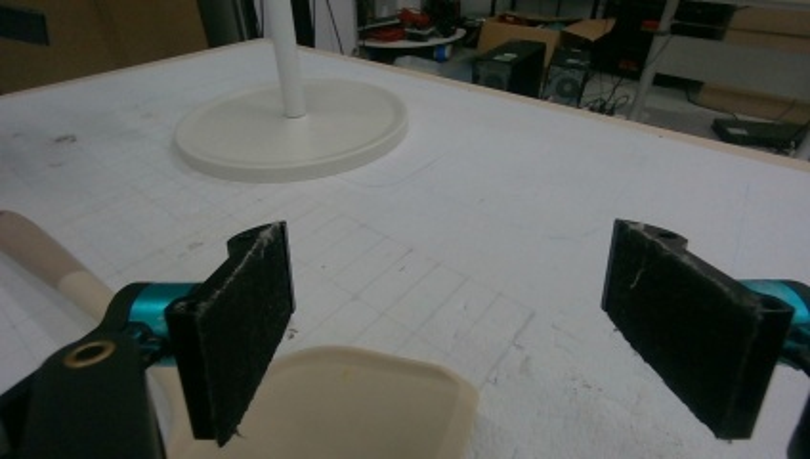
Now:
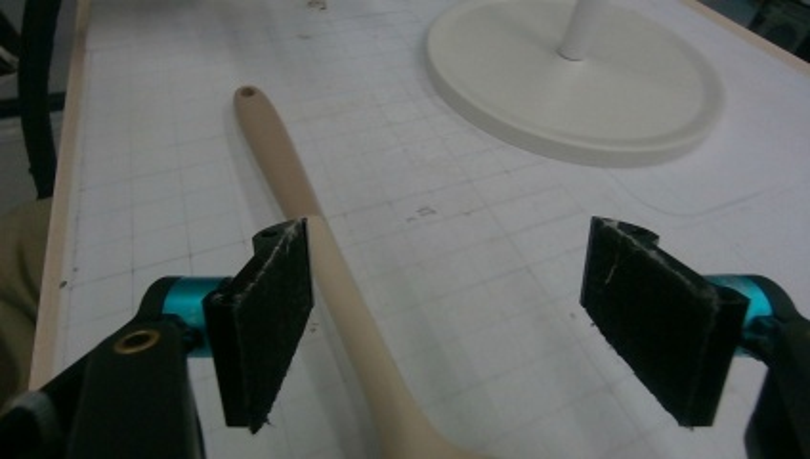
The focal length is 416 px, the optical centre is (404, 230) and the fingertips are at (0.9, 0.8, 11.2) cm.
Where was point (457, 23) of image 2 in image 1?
[201, 119]
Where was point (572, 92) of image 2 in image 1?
[299, 136]
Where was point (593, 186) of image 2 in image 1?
[328, 188]
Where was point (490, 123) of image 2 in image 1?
[238, 173]
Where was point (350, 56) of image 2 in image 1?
[106, 166]
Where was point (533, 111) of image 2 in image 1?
[271, 155]
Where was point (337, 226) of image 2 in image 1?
[113, 282]
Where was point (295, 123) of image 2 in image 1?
[58, 226]
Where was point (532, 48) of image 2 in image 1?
[265, 119]
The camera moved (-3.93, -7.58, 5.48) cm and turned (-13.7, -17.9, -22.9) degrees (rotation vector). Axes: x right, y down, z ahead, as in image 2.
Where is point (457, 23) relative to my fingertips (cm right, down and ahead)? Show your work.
Match in image 1: (201, 119)
Lens distortion: small
Corrected for the turn = (201, 119) rotated by (13.7, 17.9, 22.9) degrees = (407, -31)
Parallax in y = -31 − 23 = -54 px
Pixels from centre = -31 − 230 = -261 px
Depth = (focal length × move down − pixels from centre × move ahead) / parallax = (416 × (-7.58) − (-261) × 5.48) / (-54) = (-3153.28 − (-1430.28)) / (-54) = -1723 / (-54) = 31.9 cm
Right of the camera = (x − centre x) × depth / focal length = (457 − 404) × 31.9 / 416 = 4.1 cm
Down from the camera = (y − centre y) × depth / focal length = (23 − 230) × 31.9 / 416 = -15.9 cm
Offset = (right, down, depth) − fingertips = (4.1, -15.9, 31.9) − (0.9, 0.8, 11.2) = (3.2, -16.7, 20.7) cm
Would closing now pinch that exact spot? no
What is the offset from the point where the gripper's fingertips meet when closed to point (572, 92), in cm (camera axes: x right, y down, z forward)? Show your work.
Match in image 1: (299, 136)
Lens distortion: small
Corrected for the turn = (299, 136) rotated by (13.7, 17.9, 22.9) degrees = (494, 17)
Parallax in x = 494 − 572 = -78 px
Pixels from centre = 494 − 404 = 90 px
Depth = (focal length × move right − pixels from centre × move ahead) / parallax = (416 × (-3.93) − 90 × 5.48) / (-78) = (-1634.88 − 493.2) / (-78) = -2128.08 / (-78) = 27.3 cm
Right of the camera = (x − centre x) × depth / focal length = (572 − 404) × 27.3 / 416 = 11.0 cm
Down from the camera = (y − centre y) × depth / focal length = (92 − 230) × 27.3 / 416 = -9.1 cm
Offset = (right, down, depth) − fingertips = (11.0, -9.1, 27.3) − (0.9, 0.8, 11.2) = (10.1, -9.9, 16.1) cm
Would closing now pinch that exact spot? no
